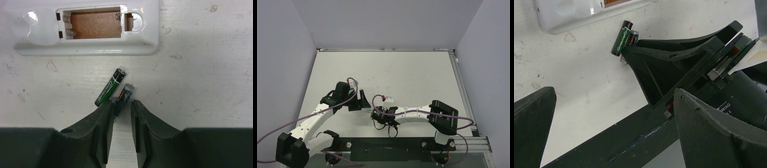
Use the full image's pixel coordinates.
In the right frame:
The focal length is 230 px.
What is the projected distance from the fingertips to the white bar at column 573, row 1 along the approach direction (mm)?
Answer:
Roughly 88 mm.
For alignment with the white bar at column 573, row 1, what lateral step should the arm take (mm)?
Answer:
Best guess: 38 mm to the left.
